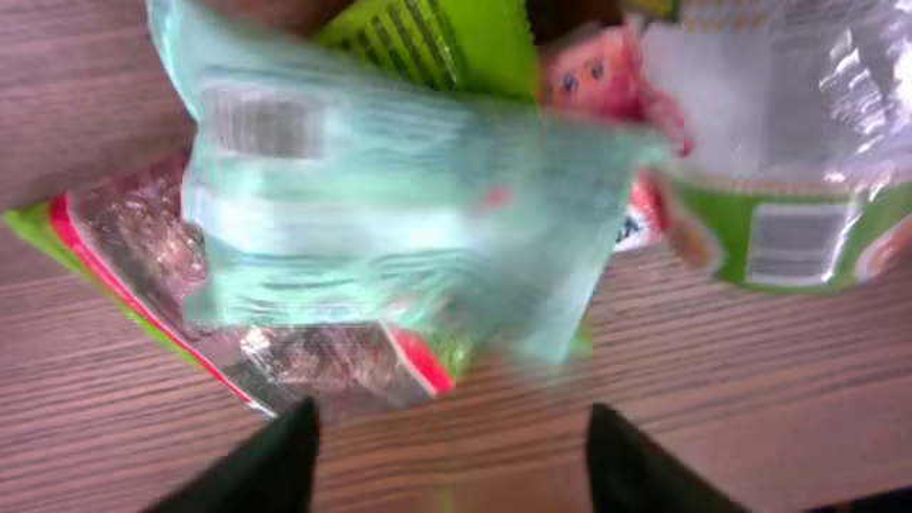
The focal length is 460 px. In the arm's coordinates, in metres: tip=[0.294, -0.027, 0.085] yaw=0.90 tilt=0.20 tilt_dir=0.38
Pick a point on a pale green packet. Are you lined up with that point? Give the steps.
Pale green packet: pixel (415, 214)
Where the gripper would land: (427, 308)
Gap right in the picture ~ -0.002 m
Gap up in the picture ~ 0.028 m
Picture right, in the arm's axes = (cos(yaw), sin(yaw)) = (cos(0.90), sin(0.90)) = (0.622, 0.783)
Picture up, in the arm's axes = (-sin(yaw), cos(yaw)) = (-0.783, 0.622)
Move = gap right * picture right + gap up * picture up = -0.002 * (0.622, 0.783) + 0.028 * (-0.783, 0.622) = (-0.023, 0.016) m
Goal = tip + move = (0.294, -0.027) + (-0.023, 0.016) = (0.271, -0.011) m
Distance to move = sqrt((-0.023)**2 + 0.016**2) = 0.028 m
Lined up (within 0.02 m)? 0.028 >= 0.02, so no
